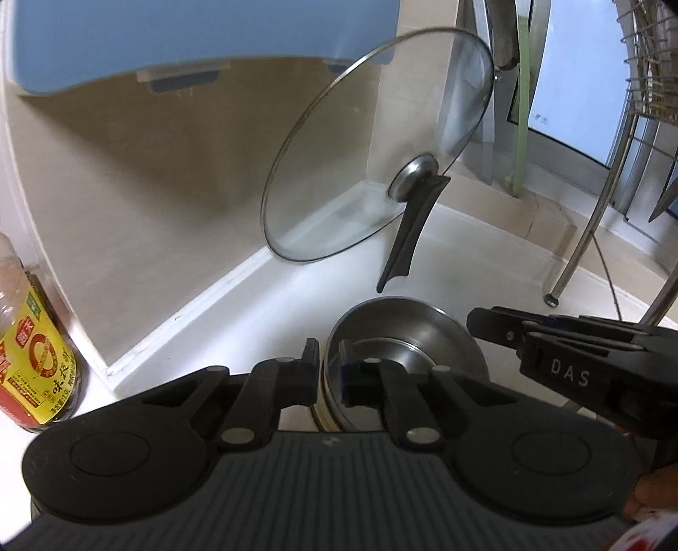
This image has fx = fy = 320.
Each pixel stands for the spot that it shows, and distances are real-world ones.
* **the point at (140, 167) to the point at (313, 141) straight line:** 20.6 cm
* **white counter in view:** Y
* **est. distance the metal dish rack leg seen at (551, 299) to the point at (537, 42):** 46.8 cm
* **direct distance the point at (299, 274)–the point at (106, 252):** 25.7 cm
